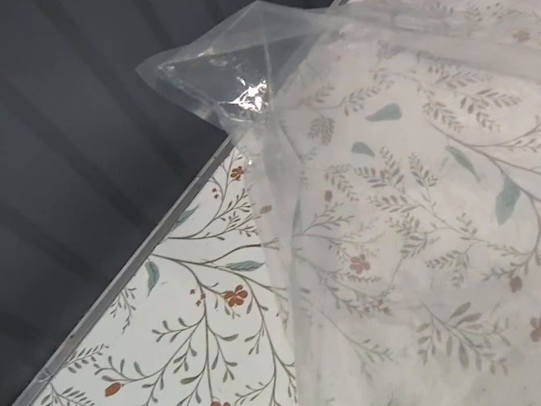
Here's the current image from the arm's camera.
**Question:** The surface at <376, 225> closer than the surface at <498, 299>? Write 1 for yes and 0 for no.
**Answer:** 0

**Question:** Please report the distance between the lens and the surface at <179, 38>. (in centimeters)
**Answer:** 43.2cm.

**Question:** Could you tell me how far apart the surface at <385, 81> and the surface at <376, 225> really are? (in centimeters)
**Answer:** 14.0cm.

**Question:** i need the depth for the surface at <120, 342>
(in centimeters)
**Answer:** 36.3cm.

**Question:** Say how far the surface at <179, 38> is from the surface at <15, 103>. (in centimeters)
**Answer:** 13.2cm.

**Question:** For this image, determine the depth of the surface at <385, 81>. (in centimeters)
**Answer:** 40.8cm.

